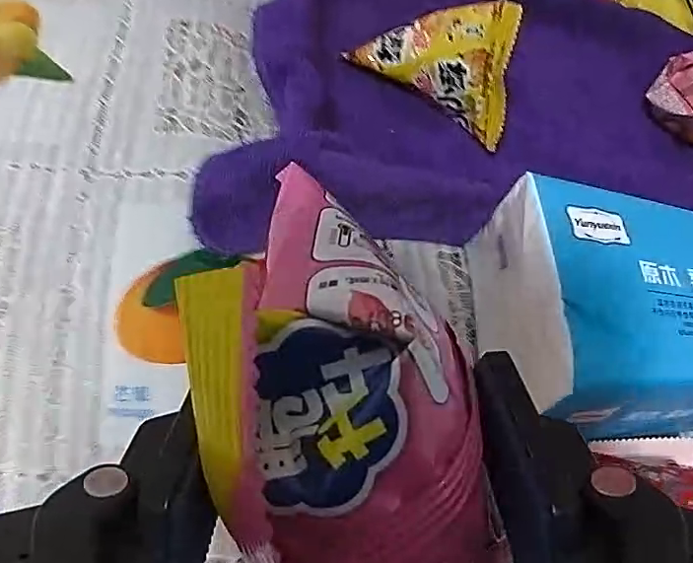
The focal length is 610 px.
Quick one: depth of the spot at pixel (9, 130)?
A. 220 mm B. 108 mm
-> A. 220 mm
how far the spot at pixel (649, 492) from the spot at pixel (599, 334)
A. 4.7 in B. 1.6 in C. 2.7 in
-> A. 4.7 in
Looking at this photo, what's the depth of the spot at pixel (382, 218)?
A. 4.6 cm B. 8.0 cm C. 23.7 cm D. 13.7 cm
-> C. 23.7 cm
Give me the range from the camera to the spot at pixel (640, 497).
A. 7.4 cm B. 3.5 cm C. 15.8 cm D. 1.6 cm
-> A. 7.4 cm
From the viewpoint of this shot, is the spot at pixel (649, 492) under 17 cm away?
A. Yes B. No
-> A. Yes
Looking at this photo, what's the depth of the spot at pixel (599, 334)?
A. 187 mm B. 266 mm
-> A. 187 mm
